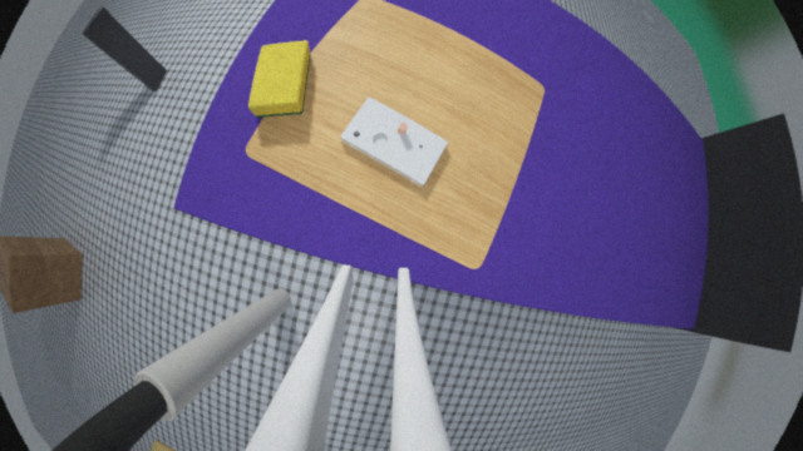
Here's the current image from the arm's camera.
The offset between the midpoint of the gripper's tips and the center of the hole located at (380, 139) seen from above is 5.1 in.
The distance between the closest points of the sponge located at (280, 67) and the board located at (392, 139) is 2.5 in.
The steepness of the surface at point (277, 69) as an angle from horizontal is 0 deg.
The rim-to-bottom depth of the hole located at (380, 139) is 0.2 in.
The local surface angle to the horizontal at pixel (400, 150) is 0 deg.
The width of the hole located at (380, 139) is 0.7 in.
